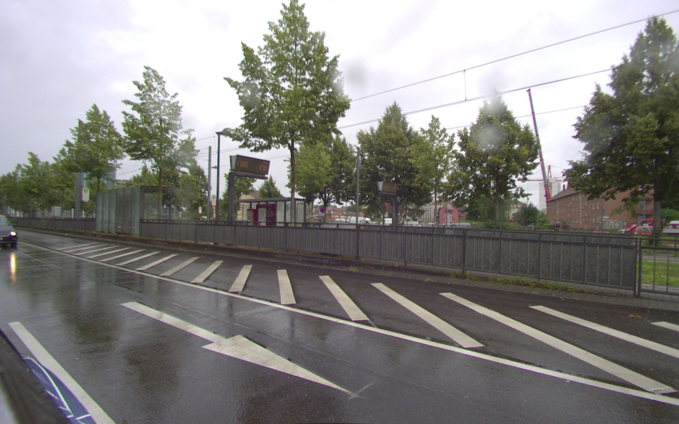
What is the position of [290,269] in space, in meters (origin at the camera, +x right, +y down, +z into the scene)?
(-1.24, 1.64, 10.07)

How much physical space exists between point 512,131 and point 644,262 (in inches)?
963

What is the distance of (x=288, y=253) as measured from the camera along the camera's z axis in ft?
36.3

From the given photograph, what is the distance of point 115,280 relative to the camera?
8472 millimetres

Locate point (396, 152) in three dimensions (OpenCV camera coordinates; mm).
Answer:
(5756, -5247, 32525)

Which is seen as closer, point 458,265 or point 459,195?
point 458,265

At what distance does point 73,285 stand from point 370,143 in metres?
29.3

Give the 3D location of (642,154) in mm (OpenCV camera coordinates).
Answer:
(18780, -3360, 21506)

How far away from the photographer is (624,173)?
77.4ft

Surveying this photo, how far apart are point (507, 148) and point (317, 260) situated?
75.5 ft

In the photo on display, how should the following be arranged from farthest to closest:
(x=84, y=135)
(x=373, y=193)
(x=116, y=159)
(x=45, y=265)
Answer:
(x=373, y=193) → (x=116, y=159) → (x=84, y=135) → (x=45, y=265)

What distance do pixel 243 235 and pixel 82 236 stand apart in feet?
60.9

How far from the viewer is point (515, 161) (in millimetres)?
28352

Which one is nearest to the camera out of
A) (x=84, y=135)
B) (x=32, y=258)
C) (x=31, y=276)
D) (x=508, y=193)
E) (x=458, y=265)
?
(x=458, y=265)

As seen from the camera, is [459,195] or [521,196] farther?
[459,195]

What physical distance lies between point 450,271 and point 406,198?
28.1 meters

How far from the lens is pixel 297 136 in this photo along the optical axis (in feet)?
35.1

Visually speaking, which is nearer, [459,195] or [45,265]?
[45,265]

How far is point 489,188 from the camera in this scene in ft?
101

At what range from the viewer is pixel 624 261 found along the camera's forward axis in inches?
227

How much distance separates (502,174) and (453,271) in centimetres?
2614

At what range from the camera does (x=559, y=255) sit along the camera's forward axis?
21.1 ft

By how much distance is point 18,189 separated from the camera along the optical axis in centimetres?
4366
